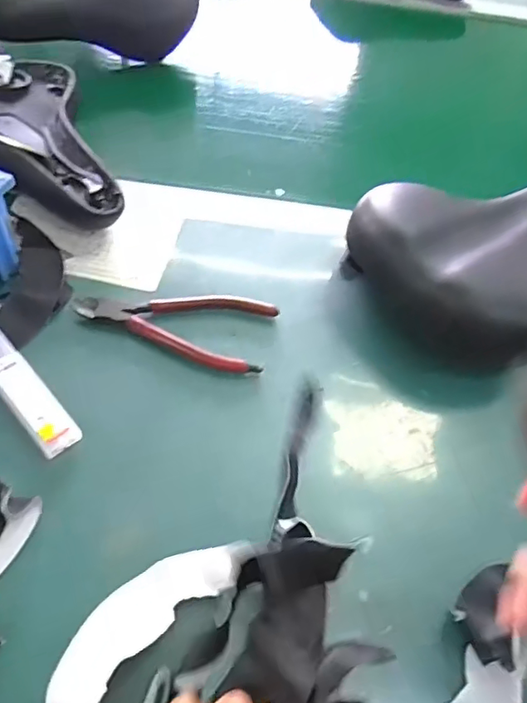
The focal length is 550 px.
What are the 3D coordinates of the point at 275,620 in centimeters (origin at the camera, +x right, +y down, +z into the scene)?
(0.7, 15.2, 31.1)

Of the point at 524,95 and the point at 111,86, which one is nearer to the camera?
the point at 111,86

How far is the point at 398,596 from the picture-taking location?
34.3cm

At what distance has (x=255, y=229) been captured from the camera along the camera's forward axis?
51.4 centimetres

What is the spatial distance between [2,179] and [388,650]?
0.40m

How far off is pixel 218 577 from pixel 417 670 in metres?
0.12

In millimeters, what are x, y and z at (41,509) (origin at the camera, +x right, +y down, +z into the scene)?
(-139, 99, 338)

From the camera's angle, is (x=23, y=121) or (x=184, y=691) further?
(x=23, y=121)

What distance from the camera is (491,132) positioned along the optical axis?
1.46 meters

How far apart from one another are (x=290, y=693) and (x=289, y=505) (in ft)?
0.34

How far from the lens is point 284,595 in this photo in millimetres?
311

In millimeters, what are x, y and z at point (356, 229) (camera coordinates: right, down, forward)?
(76, -101, 458)

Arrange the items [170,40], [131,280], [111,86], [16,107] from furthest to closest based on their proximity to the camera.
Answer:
[111,86], [170,40], [16,107], [131,280]

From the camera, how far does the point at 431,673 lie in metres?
0.32

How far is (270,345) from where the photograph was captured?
43.6 cm

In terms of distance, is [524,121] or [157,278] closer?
[157,278]

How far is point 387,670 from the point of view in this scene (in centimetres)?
31.5

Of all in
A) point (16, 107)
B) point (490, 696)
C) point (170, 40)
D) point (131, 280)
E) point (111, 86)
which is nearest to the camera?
point (490, 696)

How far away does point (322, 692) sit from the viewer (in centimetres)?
28.4

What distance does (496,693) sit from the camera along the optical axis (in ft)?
1.02

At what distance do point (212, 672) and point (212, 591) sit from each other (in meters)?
0.04

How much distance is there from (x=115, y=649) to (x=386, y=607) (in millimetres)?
160

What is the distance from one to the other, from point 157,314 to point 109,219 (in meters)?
0.10
